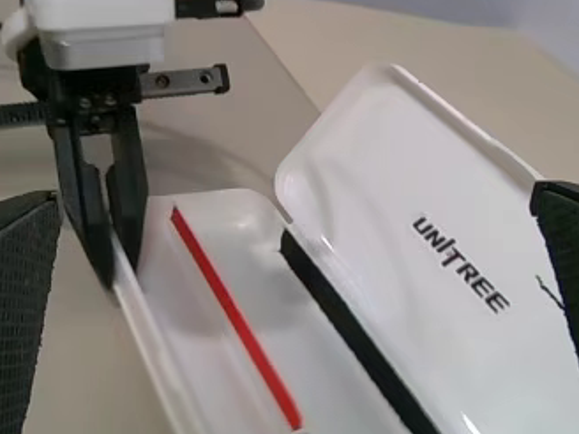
1. Which of the surface at x=556, y=231 and the surface at x=191, y=419 is the camera farther from?
1: the surface at x=191, y=419 2: the surface at x=556, y=231
1: the surface at x=191, y=419
2. Please identify which of the surface at x=235, y=134 and the surface at x=456, y=258 is nearest the camera.
1: the surface at x=235, y=134 2: the surface at x=456, y=258
2: the surface at x=456, y=258
3. distance camera the surface at x=295, y=78
1: 12 inches 2: 39 inches 3: 22 inches 4: 70 inches
3: 22 inches
4. Tell me how far it is between the surface at x=36, y=9 and the surface at x=456, y=258.
1: 13 inches 2: 7 inches
2: 7 inches
5. How far back from the lens is the surface at x=482, y=25?
1: 21 inches 2: 61 inches 3: 36 inches
3: 36 inches
